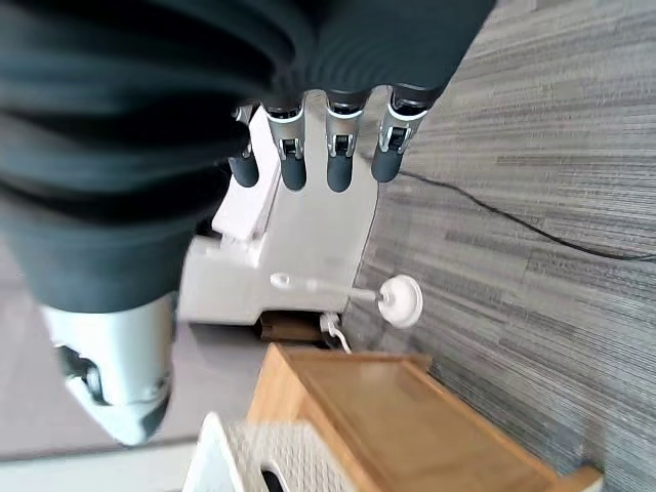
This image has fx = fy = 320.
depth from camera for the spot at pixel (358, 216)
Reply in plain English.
In camera coordinates, the spot at pixel (358, 216) has a depth of 96.2 cm.
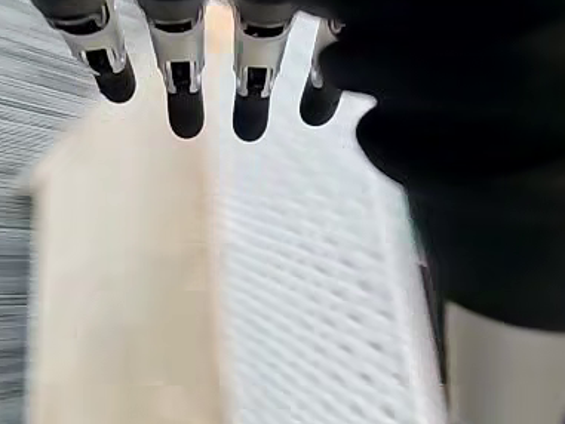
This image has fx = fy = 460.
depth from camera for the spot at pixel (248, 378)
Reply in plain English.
In camera coordinates, the spot at pixel (248, 378) has a depth of 29.8 cm.
